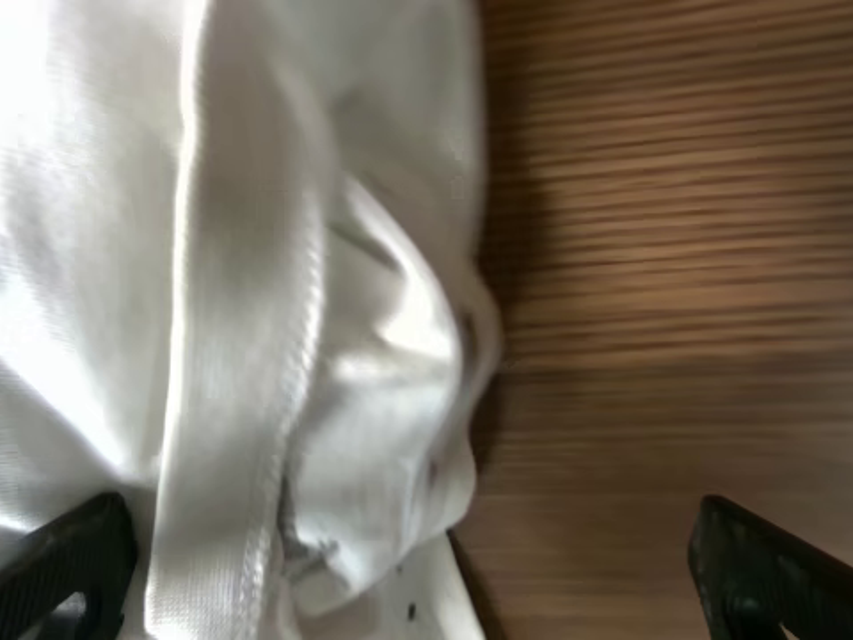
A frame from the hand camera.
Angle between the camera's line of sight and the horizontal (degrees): 71
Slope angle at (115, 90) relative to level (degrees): 25
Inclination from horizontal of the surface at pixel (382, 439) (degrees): 15
